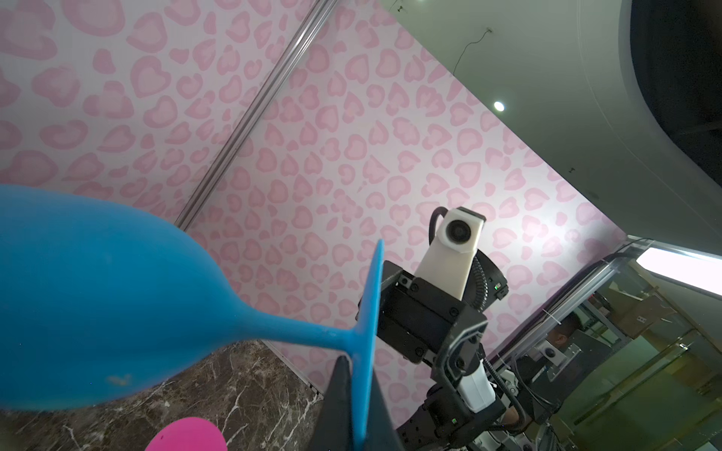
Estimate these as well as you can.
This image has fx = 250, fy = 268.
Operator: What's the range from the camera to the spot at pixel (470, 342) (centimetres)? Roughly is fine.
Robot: ~22 cm
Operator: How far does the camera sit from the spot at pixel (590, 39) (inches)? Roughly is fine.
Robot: ~62 in
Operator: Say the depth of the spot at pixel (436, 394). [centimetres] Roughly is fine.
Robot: ~52 cm
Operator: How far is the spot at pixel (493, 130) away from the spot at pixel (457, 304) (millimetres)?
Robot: ~657 mm
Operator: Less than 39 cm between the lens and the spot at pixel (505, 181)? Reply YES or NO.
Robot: NO
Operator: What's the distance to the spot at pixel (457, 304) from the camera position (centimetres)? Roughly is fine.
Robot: ~22 cm
